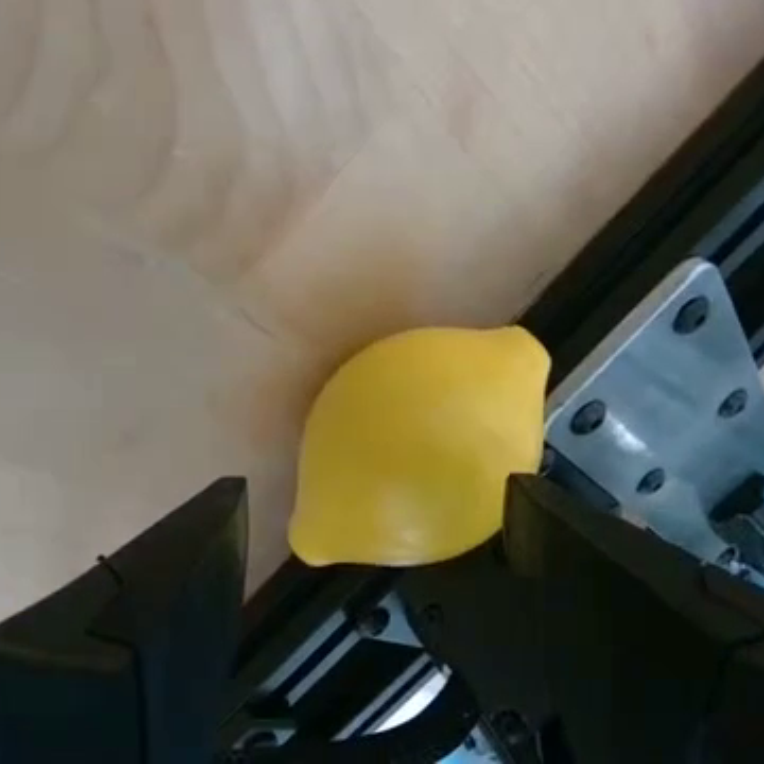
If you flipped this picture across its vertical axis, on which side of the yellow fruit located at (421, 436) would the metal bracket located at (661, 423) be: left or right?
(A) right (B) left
(B)
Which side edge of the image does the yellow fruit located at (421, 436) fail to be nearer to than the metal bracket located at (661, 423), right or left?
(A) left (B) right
(B)
